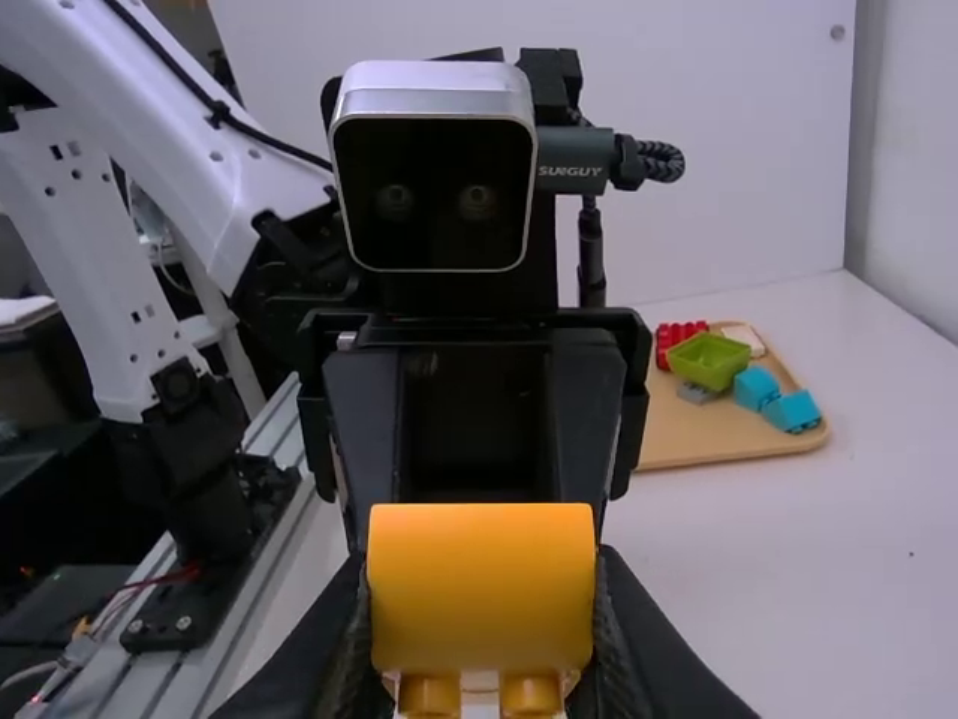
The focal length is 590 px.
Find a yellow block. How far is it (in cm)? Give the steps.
Position in the image: (481, 587)
Endpoints: (370, 589), (593, 589)
Size in pixels = 593 - 370 = 223 px
Real size ≈ 3.0 cm
Distance from the camera = focal length * real size / size in pixels = 590 * 3.0 / 223 = 7.9 cm
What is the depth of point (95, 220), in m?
0.357
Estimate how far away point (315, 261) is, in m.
0.257
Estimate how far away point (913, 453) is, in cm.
48.5
